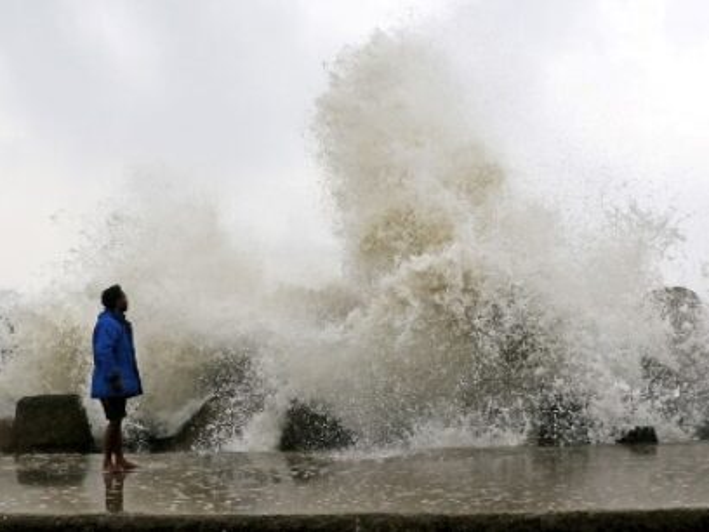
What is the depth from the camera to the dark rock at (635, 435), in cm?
755.5
